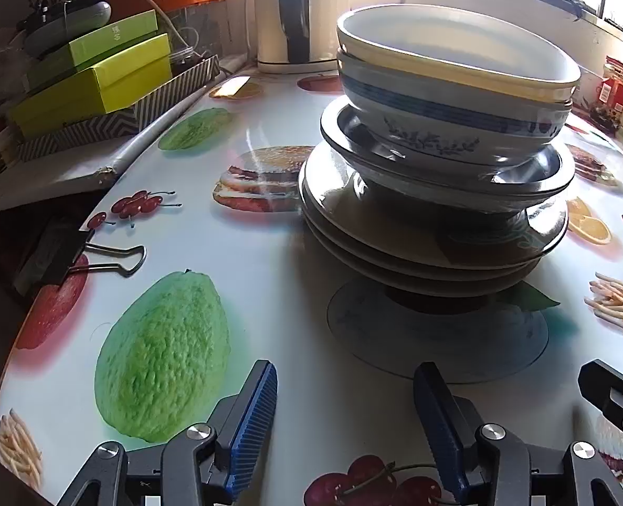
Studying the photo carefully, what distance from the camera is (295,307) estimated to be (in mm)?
146

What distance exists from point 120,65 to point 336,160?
0.335m

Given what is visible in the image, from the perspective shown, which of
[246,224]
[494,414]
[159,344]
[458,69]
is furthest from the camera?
[246,224]

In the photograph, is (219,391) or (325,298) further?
(325,298)

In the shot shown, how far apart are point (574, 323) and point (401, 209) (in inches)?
4.37

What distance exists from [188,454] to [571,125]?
0.525 metres

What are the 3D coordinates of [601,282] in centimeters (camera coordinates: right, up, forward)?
(17.7, -1.3, 13.9)

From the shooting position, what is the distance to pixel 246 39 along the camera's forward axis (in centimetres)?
55.7

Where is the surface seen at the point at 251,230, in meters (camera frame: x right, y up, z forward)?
(-0.035, 0.013, 0.183)

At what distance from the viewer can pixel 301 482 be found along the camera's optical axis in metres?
0.093

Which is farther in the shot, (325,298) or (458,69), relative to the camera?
(325,298)

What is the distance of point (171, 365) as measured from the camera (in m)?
0.129

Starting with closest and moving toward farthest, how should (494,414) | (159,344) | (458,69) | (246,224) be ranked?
(458,69), (494,414), (159,344), (246,224)

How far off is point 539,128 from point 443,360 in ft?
0.329

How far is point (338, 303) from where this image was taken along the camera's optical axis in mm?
146

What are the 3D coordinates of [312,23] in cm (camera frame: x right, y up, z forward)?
(-0.8, 31.1, 35.6)

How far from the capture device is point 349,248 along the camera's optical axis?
5.45 inches

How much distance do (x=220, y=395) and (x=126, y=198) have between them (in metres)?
0.182

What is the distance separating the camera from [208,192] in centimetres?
21.4

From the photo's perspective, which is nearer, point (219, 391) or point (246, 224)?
point (219, 391)

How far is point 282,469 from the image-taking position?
0.097 m

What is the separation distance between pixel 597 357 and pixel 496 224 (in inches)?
3.54

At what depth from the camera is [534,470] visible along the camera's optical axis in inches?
2.10
